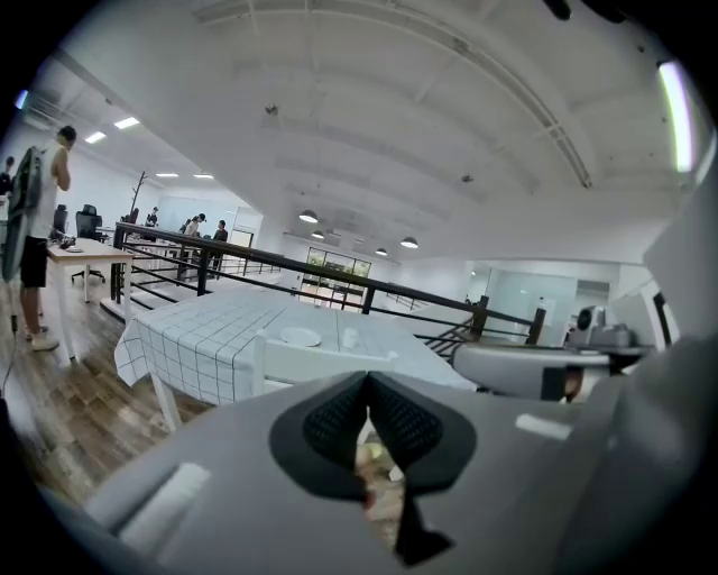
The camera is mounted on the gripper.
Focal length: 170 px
What's the camera depth reading for the point at (x=392, y=139) in millimetres? ~2447 mm
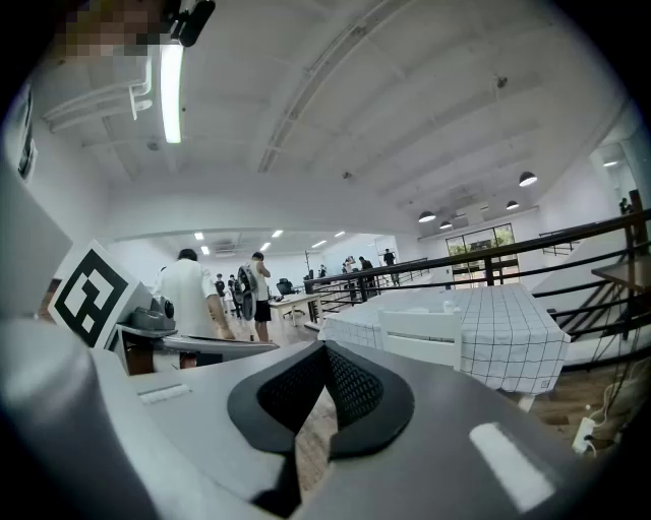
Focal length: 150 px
What's the camera depth reading for the point at (x=340, y=129) in millimetres? ~2231 mm
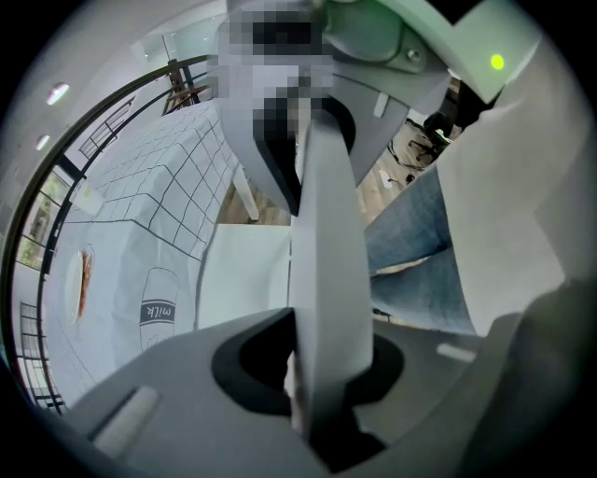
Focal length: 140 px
What's the camera depth reading for the point at (x=201, y=214) in millimetres? ~306 mm
